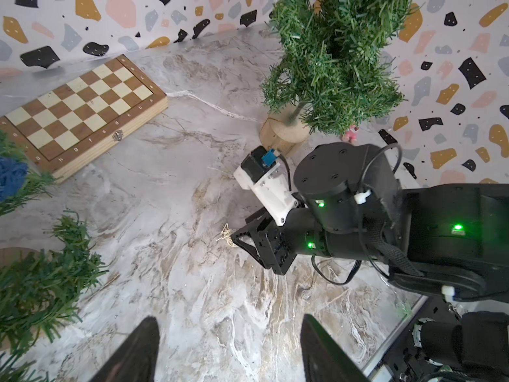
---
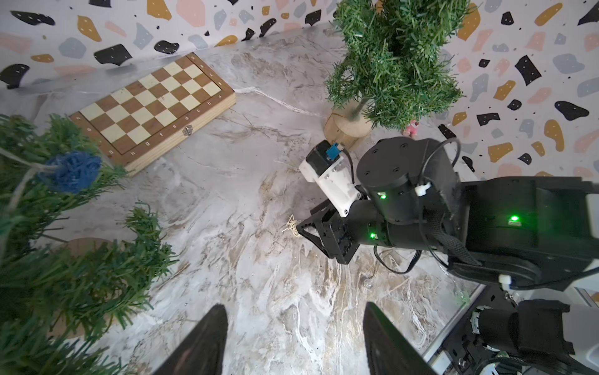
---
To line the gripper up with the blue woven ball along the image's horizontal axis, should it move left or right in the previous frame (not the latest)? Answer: Left
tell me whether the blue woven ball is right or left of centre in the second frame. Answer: Left
